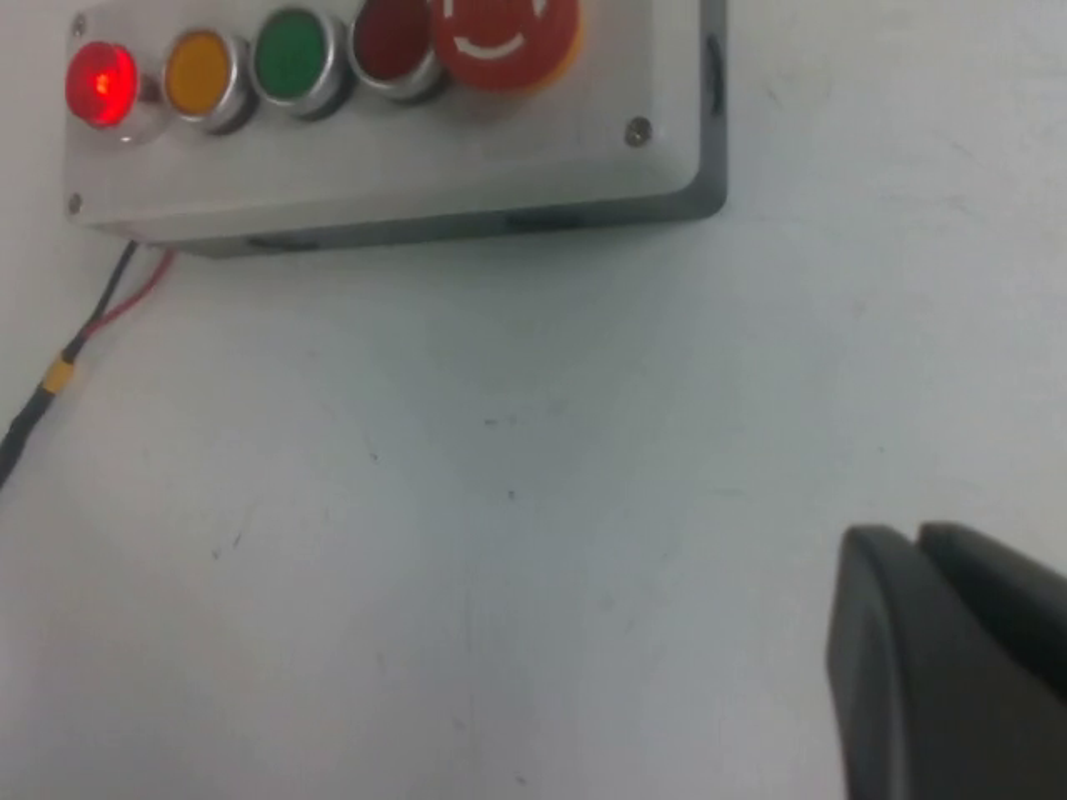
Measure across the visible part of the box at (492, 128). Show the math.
Actual span: about 20.8 cm
Edge pixels: (65, 128), (726, 128)
Span in pixels = 726 - 65 = 661 px
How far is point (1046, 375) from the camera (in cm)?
26.6
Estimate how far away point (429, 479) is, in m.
0.345
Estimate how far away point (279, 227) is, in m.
0.309
